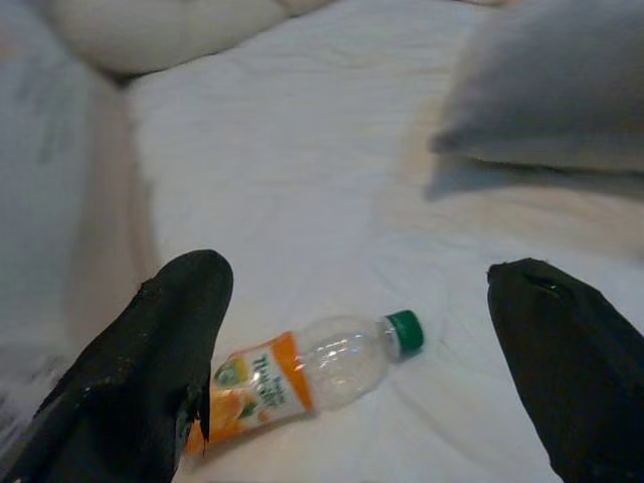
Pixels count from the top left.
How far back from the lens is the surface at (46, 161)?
0.419m
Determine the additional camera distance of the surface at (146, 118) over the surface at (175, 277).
0.676m
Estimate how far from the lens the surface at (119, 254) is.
0.428m
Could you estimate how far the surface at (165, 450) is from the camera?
0.067m
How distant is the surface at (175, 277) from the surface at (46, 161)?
0.432m
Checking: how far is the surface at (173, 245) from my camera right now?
0.456m
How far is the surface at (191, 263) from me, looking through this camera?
0.091m
